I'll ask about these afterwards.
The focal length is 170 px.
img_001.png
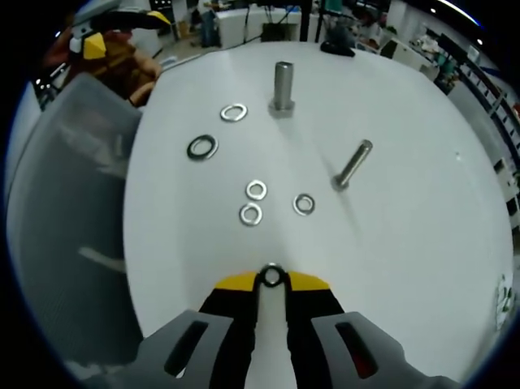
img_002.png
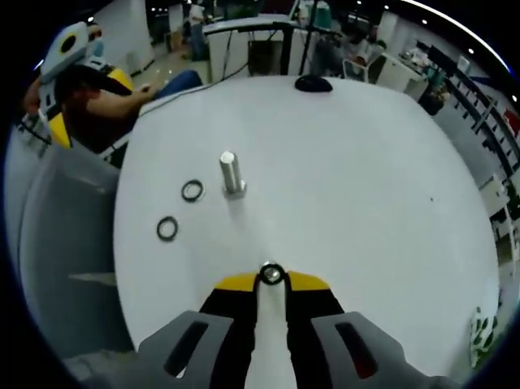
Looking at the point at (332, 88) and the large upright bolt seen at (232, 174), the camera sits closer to the large upright bolt seen at (232, 174).
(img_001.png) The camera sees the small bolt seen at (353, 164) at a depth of 117 mm.
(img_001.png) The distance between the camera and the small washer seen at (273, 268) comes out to 125 mm.
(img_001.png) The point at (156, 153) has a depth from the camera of 175 mm.
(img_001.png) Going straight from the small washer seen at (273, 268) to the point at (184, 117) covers 216 mm.
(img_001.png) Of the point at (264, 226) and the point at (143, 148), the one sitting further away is the point at (143, 148).
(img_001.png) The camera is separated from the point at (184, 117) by 199 mm.
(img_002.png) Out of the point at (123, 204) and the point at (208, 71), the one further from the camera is the point at (208, 71).
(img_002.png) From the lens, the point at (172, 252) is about 186 mm away.
